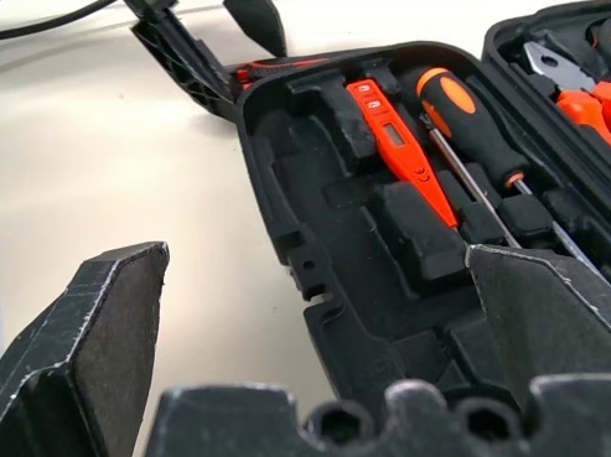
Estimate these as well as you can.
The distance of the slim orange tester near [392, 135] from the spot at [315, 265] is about 3.5 in.
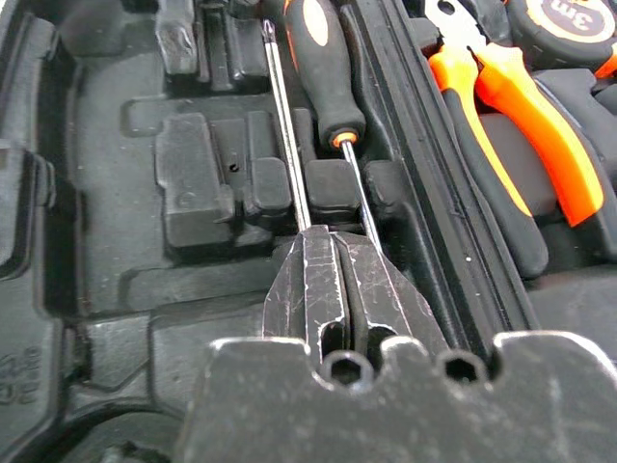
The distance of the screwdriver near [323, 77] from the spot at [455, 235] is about 3.1 in.
